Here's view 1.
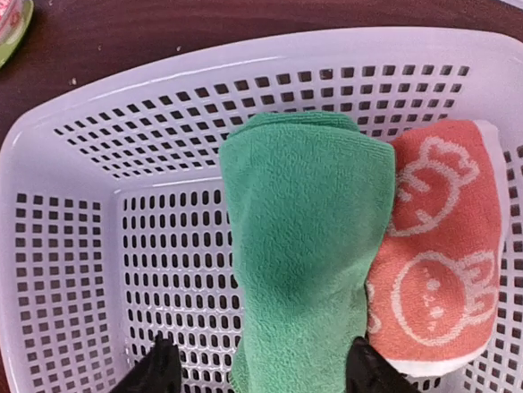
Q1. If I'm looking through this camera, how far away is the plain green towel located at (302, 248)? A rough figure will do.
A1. The distance between the lens and the plain green towel located at (302, 248) is 13cm.

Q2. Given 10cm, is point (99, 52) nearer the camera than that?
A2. no

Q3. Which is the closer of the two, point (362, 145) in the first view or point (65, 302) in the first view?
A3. Of point (362, 145) in the first view and point (65, 302) in the first view, nearest the camera position is point (362, 145) in the first view.

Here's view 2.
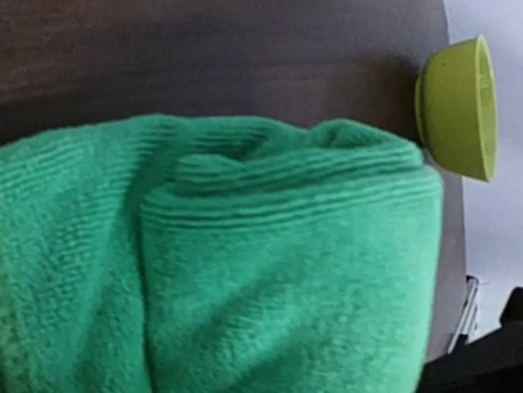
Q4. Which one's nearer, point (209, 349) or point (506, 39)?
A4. Looking at point (209, 349) and point (506, 39), what sits nearer the lens is point (209, 349).

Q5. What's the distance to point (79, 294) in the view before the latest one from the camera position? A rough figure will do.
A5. The distance from the camera to point (79, 294) in the view before the latest one comes out to 20cm.

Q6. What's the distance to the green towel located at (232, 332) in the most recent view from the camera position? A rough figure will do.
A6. The green towel located at (232, 332) in the most recent view has a depth from the camera of 10cm.

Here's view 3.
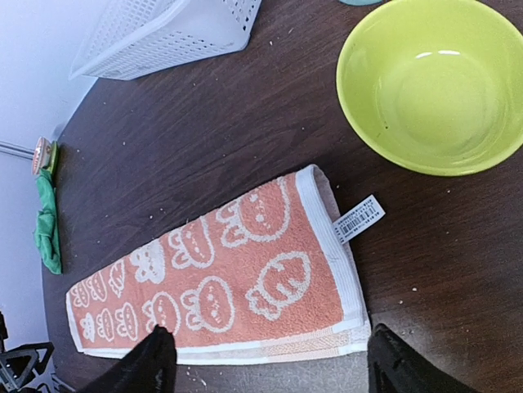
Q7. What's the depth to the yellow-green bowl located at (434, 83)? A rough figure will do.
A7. The yellow-green bowl located at (434, 83) is at a depth of 15cm.

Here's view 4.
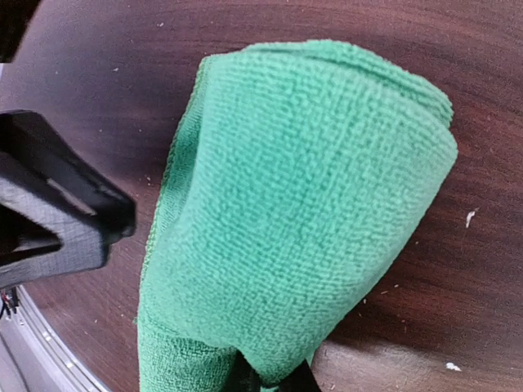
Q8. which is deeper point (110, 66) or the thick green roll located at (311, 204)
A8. As for point (110, 66) and the thick green roll located at (311, 204), the farther away is point (110, 66).

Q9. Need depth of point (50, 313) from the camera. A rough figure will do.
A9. From the lens, point (50, 313) is about 24cm away.

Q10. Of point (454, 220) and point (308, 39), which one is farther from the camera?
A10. Of point (308, 39) and point (454, 220), the camera is farther from point (308, 39).

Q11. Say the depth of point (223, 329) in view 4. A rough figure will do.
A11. The camera is separated from point (223, 329) in view 4 by 7cm.

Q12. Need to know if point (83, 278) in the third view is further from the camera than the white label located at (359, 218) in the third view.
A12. yes

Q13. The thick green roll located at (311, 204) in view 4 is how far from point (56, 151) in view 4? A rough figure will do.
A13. Point (56, 151) in view 4 and the thick green roll located at (311, 204) in view 4 are 10cm apart.

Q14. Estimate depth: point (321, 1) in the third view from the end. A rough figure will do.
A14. The range from the camera to point (321, 1) in the third view from the end is 23cm.

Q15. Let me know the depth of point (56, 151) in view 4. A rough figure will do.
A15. From the lens, point (56, 151) in view 4 is about 9cm away.

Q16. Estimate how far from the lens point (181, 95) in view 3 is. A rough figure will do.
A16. From the lens, point (181, 95) in view 3 is about 31cm away.

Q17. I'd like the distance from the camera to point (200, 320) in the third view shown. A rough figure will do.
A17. The distance from the camera to point (200, 320) in the third view shown is 22cm.

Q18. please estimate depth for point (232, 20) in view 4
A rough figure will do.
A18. The distance from the camera to point (232, 20) in view 4 is 13cm.

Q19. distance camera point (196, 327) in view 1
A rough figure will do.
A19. The distance from the camera to point (196, 327) in view 1 comes out to 22cm.

